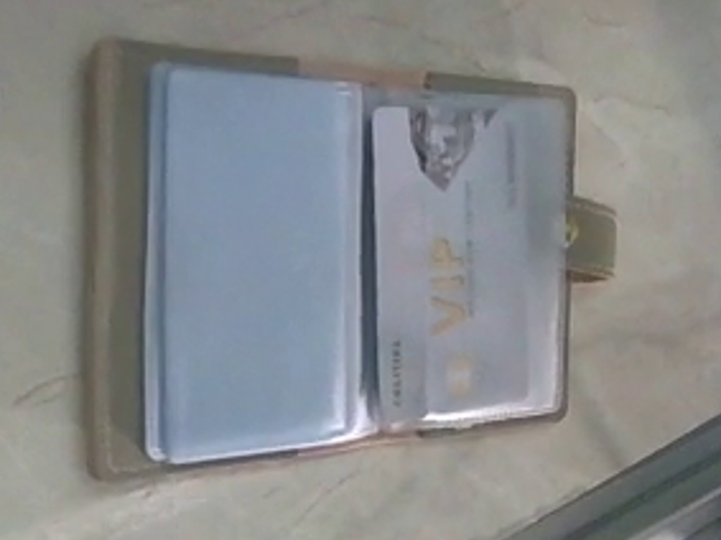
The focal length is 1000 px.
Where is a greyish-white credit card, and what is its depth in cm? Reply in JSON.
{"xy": [467, 164], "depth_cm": 28.3}
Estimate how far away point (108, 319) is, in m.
0.238
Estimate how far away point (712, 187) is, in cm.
35.8
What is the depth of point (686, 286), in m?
0.351
